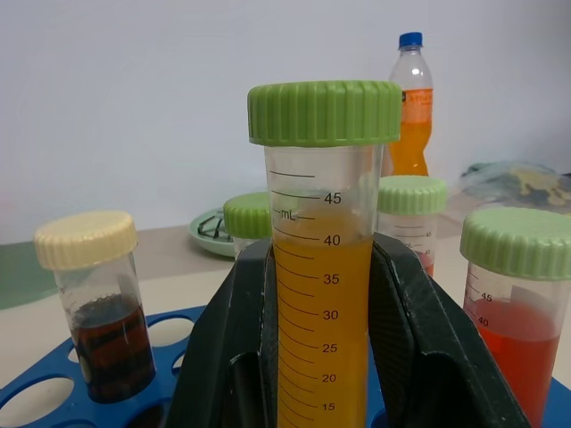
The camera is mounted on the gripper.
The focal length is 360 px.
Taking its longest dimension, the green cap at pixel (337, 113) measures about 0.033 metres.
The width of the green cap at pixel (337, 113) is 0.013 metres.
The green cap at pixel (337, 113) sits 0.069 metres from the camera.
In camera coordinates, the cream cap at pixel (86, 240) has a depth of 0.128 metres.
